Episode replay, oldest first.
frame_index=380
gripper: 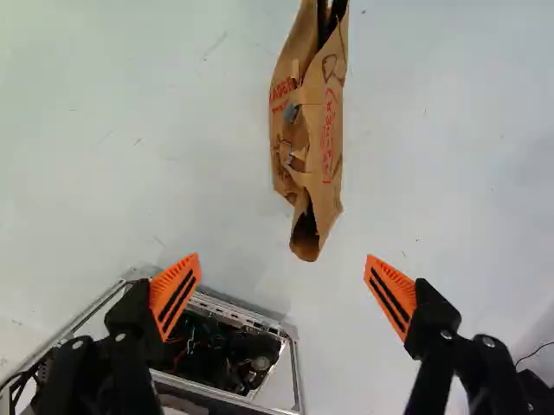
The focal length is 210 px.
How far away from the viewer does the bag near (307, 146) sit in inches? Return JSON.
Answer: {"value_in": 11.7}
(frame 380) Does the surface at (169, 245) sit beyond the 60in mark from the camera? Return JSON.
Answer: {"value": false}
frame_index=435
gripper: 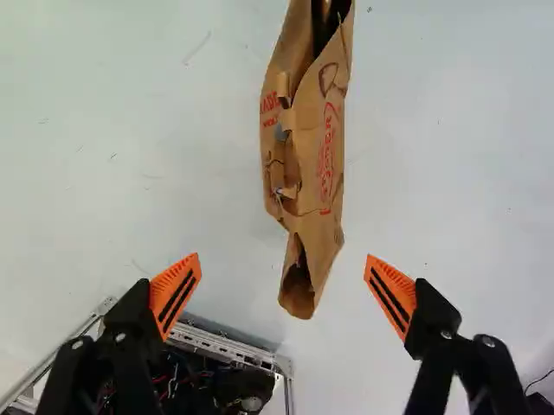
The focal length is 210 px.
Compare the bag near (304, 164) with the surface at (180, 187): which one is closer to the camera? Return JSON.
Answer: {"value": "bag near (304, 164)"}
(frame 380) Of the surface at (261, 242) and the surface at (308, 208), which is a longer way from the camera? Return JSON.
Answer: {"value": "surface at (261, 242)"}
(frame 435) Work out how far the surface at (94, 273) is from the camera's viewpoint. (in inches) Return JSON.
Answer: {"value_in": 22.7}
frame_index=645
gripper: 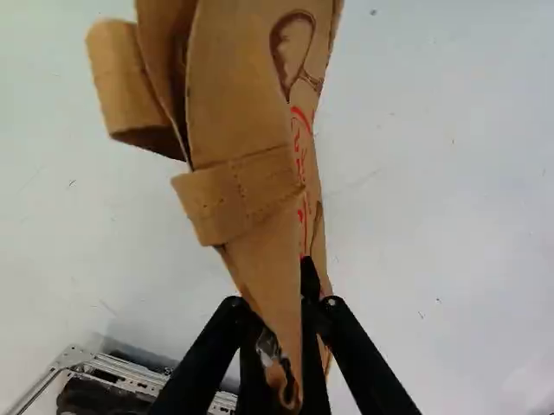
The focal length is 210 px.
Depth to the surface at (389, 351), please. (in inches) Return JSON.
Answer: {"value_in": 22.5}
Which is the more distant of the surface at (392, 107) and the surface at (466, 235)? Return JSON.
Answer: {"value": "surface at (466, 235)"}
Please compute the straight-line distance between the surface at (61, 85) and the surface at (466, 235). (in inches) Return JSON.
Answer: {"value_in": 35.2}
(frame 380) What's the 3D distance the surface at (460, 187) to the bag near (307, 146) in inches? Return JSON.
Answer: {"value_in": 24.4}
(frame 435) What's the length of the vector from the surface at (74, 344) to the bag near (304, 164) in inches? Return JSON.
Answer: {"value_in": 8.4}
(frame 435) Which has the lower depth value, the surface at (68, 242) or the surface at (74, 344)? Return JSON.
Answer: {"value": "surface at (74, 344)"}
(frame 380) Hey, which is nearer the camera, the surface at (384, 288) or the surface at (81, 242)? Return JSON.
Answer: {"value": "surface at (384, 288)"}
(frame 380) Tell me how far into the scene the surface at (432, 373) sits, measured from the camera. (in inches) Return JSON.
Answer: {"value_in": 3.4}
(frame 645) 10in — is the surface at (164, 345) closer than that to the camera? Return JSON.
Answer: {"value": false}
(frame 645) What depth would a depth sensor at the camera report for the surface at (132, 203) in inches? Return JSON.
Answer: {"value_in": 16.9}
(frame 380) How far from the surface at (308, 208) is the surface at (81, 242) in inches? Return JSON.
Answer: {"value_in": 28.9}
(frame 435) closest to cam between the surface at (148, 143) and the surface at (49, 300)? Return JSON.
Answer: {"value": "surface at (148, 143)"}
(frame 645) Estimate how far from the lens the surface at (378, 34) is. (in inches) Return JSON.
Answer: {"value_in": 14.5}
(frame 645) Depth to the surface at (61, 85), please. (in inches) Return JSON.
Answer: {"value_in": 14.2}
